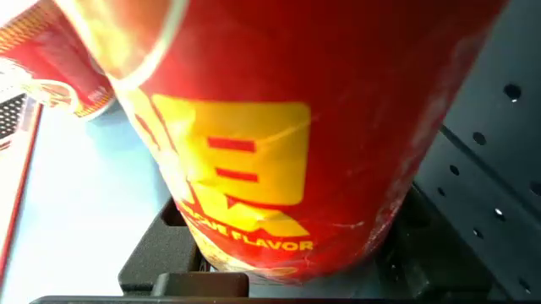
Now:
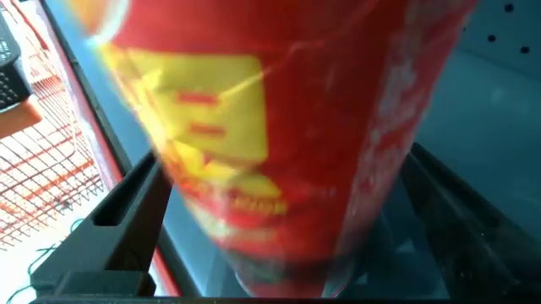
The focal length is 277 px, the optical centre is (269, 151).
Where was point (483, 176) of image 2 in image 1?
out of view
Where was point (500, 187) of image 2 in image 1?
out of view
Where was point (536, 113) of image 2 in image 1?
out of view
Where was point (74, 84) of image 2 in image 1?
[26, 150]
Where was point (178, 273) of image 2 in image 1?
out of view
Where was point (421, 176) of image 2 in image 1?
on the gripper
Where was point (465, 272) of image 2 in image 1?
on the gripper
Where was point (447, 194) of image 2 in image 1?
on the gripper
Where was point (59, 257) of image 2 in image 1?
on the gripper
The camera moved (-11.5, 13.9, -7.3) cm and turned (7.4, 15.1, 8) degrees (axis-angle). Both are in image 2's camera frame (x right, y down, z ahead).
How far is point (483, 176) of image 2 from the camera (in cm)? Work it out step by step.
Match in image 1: out of view, so can't triangulate
Depth by eye: about 16.8 cm
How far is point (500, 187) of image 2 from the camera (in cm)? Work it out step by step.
Match in image 1: out of view, so can't triangulate
Depth by eye: about 16.2 cm
